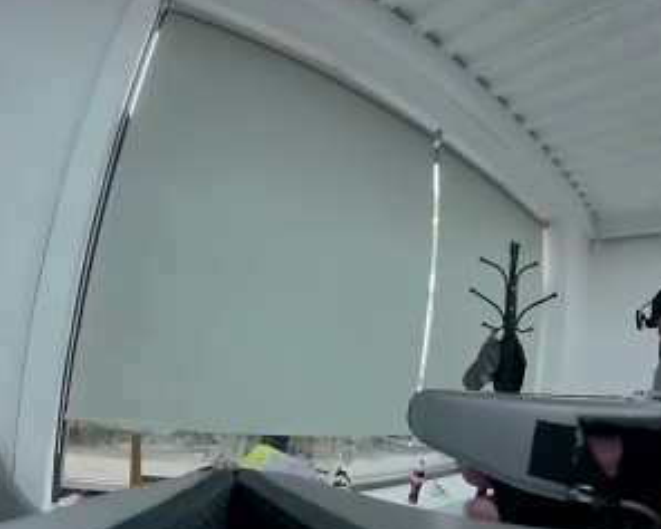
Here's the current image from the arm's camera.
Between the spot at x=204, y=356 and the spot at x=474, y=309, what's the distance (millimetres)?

1773 millimetres

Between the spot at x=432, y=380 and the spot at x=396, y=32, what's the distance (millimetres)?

1905 millimetres

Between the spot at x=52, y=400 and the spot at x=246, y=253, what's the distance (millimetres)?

892 millimetres

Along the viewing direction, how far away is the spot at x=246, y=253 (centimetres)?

133.6 centimetres

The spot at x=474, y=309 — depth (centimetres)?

223.9 centimetres

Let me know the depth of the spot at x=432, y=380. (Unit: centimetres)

191.3 centimetres

